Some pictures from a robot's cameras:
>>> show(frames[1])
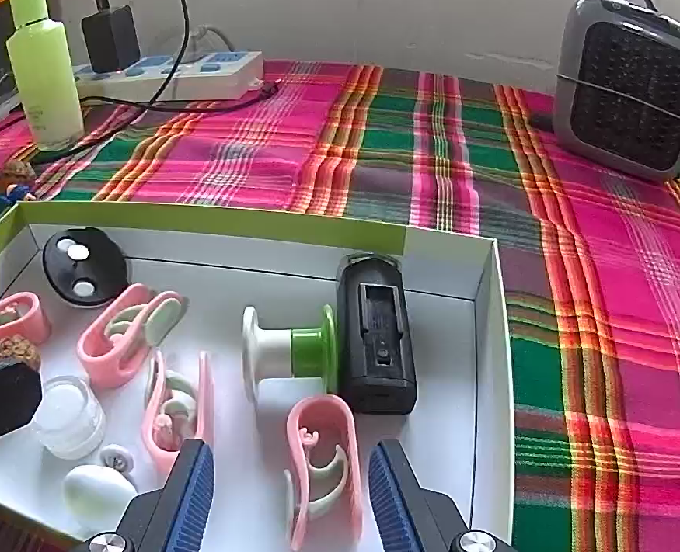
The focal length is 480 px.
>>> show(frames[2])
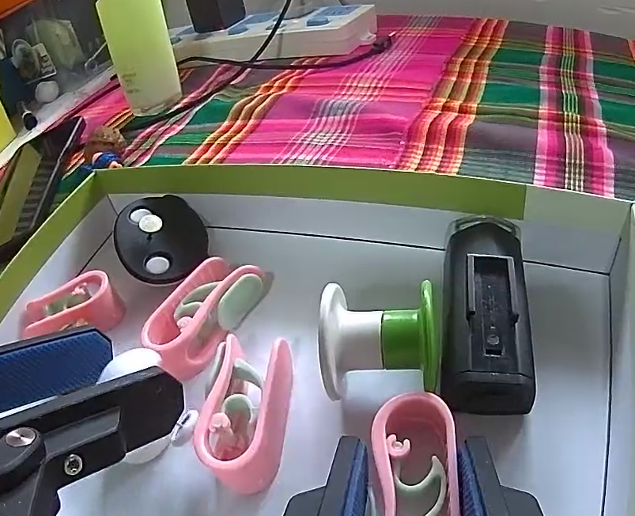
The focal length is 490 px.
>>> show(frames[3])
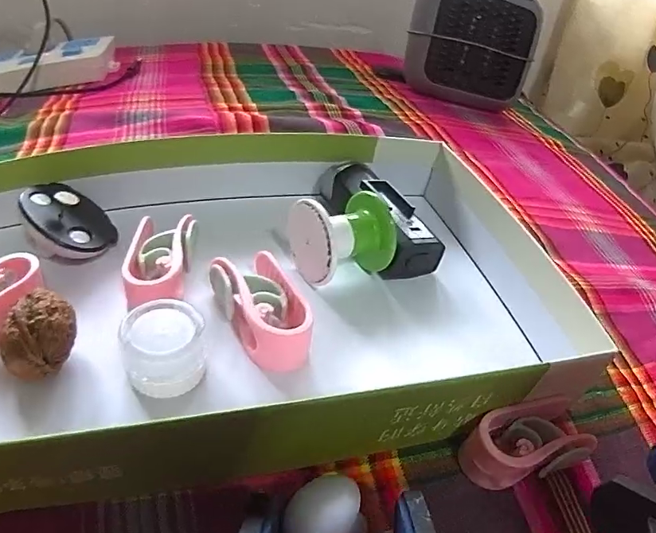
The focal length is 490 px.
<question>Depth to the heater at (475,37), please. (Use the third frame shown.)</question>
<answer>roughly 15.6 inches</answer>
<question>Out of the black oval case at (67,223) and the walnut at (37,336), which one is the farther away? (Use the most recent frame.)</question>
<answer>the black oval case</answer>
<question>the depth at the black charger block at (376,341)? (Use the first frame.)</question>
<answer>roughly 6.5 inches</answer>
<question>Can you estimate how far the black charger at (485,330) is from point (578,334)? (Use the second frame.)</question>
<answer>roughly 1.6 inches</answer>
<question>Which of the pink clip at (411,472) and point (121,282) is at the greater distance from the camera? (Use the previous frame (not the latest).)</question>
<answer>point (121,282)</answer>
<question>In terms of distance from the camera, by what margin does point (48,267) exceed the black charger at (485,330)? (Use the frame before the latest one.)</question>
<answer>roughly 3.2 inches</answer>
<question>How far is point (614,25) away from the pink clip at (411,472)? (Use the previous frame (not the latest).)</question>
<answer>roughly 20.4 inches</answer>
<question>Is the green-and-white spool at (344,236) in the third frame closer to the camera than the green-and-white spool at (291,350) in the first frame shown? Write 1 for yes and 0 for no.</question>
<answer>0</answer>
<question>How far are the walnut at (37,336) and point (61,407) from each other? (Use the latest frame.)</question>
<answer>roughly 1.0 inches</answer>
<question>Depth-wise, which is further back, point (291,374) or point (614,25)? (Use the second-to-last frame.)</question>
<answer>point (614,25)</answer>
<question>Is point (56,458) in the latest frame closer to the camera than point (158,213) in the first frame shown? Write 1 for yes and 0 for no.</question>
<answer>1</answer>
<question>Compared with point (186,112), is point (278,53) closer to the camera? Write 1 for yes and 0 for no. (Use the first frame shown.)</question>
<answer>0</answer>
